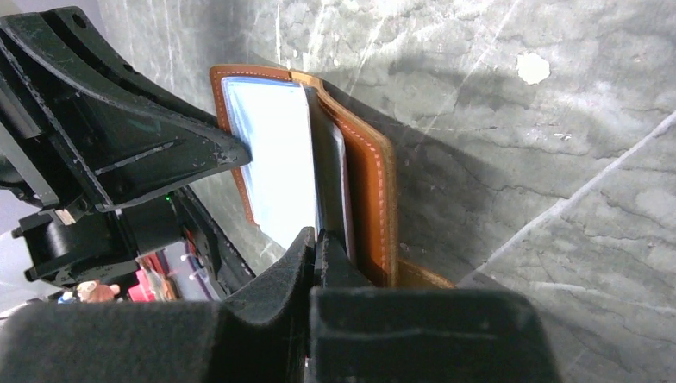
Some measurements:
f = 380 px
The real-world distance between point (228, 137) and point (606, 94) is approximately 17.1 cm.
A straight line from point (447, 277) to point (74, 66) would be 19.2 cm long.
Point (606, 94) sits 7.7 cm from the camera.
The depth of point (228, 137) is 20.3 cm.
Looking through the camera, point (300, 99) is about 15.2 cm away.
